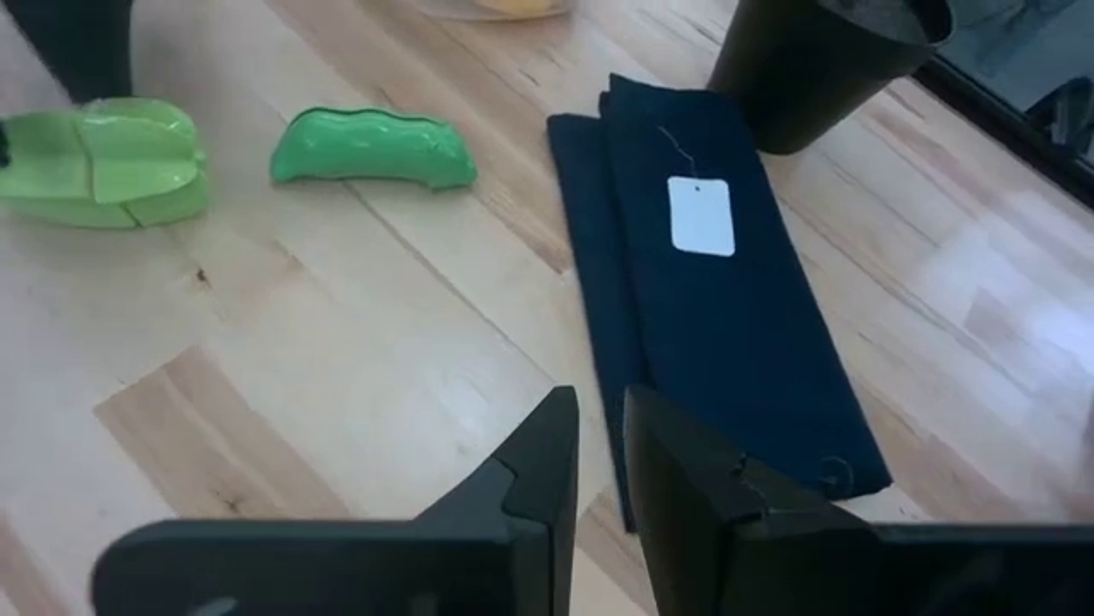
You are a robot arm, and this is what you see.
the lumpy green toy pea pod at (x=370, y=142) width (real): 0.031 meters
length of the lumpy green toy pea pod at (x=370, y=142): 0.086 meters
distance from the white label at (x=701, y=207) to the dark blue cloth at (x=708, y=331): 0.078 meters
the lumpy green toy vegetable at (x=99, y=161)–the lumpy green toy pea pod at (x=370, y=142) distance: 0.100 meters
